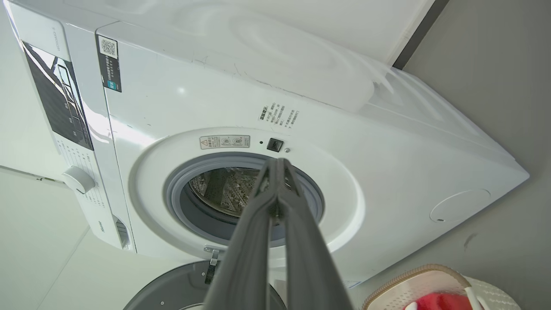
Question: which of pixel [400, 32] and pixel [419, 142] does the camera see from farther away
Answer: Pixel [400, 32]

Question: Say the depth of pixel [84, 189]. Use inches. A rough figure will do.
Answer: 15 in

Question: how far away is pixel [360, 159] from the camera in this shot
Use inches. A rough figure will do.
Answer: 13 in

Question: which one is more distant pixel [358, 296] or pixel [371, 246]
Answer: Pixel [358, 296]

